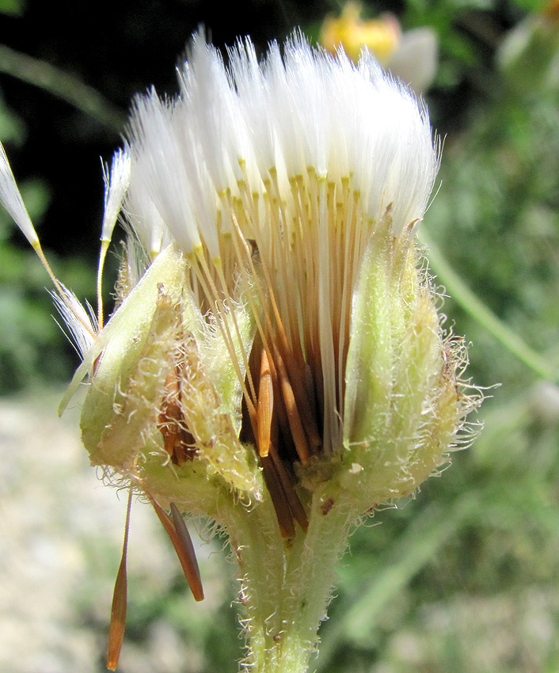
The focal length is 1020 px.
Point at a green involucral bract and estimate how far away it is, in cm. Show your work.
Pixel: (397, 376)
Opposite edges: (389, 217), (394, 497)
Apparent size = sqrt((394 - 389)^2 + (497 - 217)^2) = 280 px
Physical size ≈ 1.0 cm
Depth = focal length * physical size / apparent size = 1020 * 1.0 / 280 = 3.6 cm
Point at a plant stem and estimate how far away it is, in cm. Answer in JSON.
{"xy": [288, 582], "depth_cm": 3.9}
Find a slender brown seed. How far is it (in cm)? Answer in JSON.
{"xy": [119, 602], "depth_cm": 4.0}
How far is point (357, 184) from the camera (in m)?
0.04
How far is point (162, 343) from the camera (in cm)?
3.7
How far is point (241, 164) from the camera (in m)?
0.04
